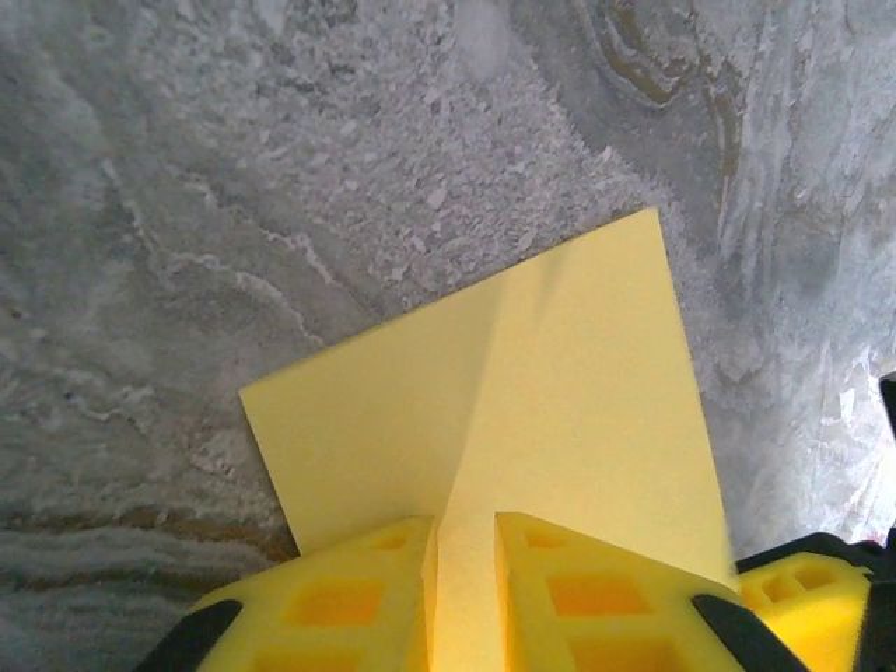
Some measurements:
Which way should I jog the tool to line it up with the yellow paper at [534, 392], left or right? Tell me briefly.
Right, as far as I can tell.
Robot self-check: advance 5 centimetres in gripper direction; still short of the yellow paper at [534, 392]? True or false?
false
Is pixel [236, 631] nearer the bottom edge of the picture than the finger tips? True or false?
True.
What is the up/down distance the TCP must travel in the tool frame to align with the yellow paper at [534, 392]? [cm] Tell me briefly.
About 1.3 centimetres up.
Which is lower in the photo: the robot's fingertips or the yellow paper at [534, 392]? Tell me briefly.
The robot's fingertips are lower in the photo.
